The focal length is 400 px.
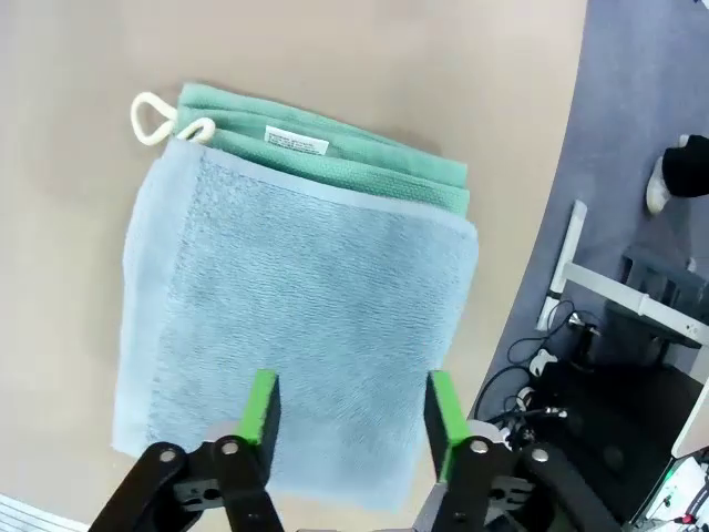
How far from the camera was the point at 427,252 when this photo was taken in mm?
207

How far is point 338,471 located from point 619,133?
5.321ft

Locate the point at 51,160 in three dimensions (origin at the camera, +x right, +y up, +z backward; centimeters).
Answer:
(-18.4, 6.9, -18.5)

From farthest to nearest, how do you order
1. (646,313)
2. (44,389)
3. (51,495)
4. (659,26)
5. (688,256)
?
(688,256) → (659,26) → (646,313) → (51,495) → (44,389)

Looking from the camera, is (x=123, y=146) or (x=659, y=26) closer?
(x=123, y=146)

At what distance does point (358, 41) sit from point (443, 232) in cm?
12.4

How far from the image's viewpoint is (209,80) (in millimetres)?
199

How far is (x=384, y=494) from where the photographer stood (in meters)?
0.239

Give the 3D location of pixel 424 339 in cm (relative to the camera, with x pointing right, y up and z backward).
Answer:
(3.8, -3.6, -21.7)

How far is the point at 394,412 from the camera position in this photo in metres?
0.226

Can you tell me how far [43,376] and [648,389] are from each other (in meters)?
1.724

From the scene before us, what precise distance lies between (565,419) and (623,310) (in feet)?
1.714

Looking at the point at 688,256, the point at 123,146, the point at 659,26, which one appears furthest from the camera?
the point at 688,256

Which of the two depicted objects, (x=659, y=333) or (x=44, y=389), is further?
(x=659, y=333)

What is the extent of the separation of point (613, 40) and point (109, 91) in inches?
67.70

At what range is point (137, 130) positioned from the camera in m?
0.191

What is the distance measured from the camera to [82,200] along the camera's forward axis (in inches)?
7.78

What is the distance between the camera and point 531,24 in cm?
23.0

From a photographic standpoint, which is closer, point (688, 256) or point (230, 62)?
point (230, 62)

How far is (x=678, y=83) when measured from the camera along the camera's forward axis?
127.6 centimetres

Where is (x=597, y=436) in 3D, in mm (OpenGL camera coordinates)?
(761, -509, -1032)

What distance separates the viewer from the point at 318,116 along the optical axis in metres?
0.215

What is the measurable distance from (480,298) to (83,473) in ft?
1.127
